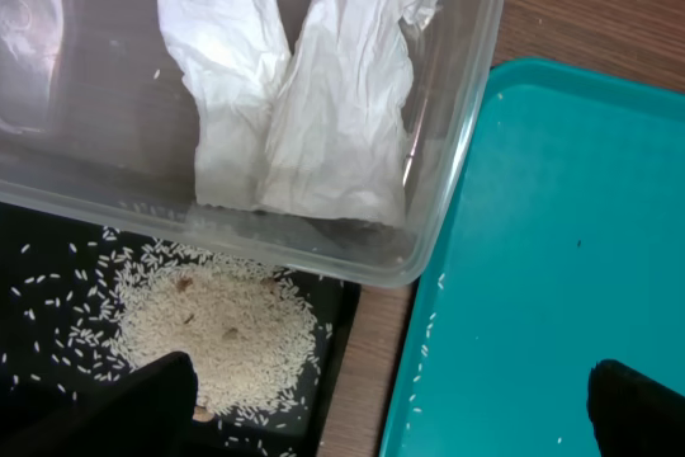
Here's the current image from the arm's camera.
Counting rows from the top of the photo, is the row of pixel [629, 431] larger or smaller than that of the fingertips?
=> The row number is larger for pixel [629, 431].
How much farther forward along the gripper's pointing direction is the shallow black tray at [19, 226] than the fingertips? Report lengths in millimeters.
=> Estimated 179 millimeters.
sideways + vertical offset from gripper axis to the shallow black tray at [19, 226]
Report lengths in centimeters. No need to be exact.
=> Shift 25 centimeters to the left and 5 centimeters down.
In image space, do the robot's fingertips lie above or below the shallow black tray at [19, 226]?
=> The robot's fingertips appear below the shallow black tray at [19, 226] in the shot.
